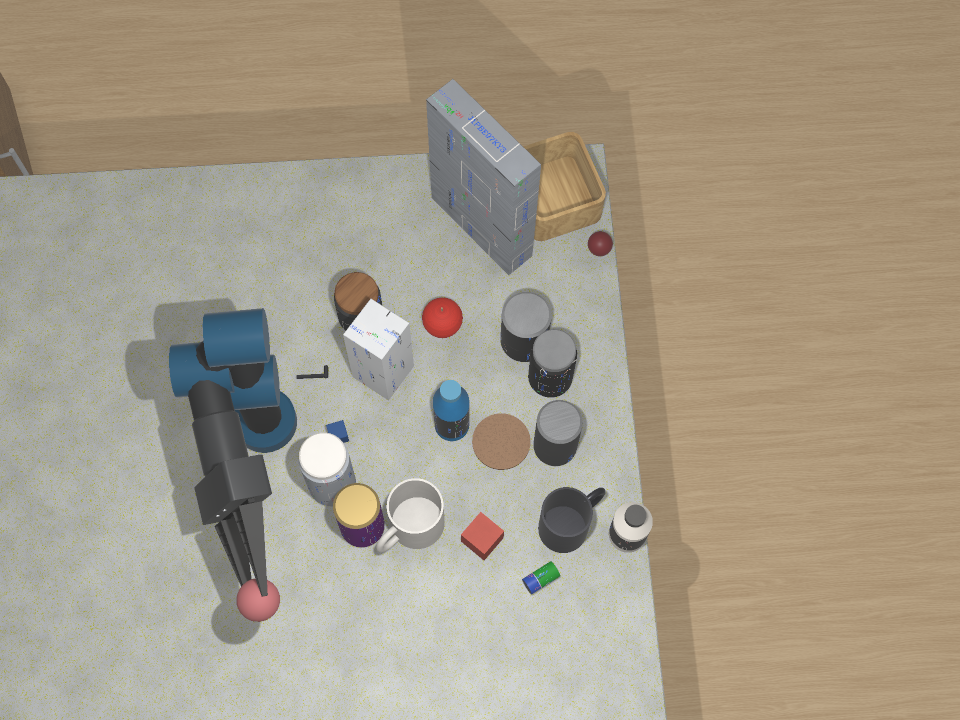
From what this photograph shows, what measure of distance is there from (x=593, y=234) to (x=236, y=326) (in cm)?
63.4

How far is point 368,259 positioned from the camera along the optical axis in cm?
224.0

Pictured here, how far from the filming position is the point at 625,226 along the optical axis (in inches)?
129.00

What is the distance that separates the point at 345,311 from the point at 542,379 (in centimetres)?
31.1

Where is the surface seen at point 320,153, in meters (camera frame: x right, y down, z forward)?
(-0.376, -0.487, 3.338)

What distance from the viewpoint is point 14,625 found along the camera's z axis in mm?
2034

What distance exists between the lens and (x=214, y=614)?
2.041 m

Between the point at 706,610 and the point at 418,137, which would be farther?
the point at 418,137

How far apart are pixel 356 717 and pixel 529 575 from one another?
316 millimetres

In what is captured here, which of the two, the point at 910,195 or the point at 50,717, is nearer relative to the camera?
the point at 50,717

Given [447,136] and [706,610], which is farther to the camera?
[706,610]

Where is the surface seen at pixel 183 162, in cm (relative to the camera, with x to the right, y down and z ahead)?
(-69.7, -46.5, 332.8)

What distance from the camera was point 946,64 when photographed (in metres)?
3.435

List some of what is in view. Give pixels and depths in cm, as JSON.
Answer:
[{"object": "jar", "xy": [325, 466], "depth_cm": 196.1}, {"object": "box", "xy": [482, 176], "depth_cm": 202.3}]

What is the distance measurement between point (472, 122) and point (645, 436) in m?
1.279

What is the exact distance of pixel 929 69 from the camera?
3.430m

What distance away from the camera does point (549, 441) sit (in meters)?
2.014

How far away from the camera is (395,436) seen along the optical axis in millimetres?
2137
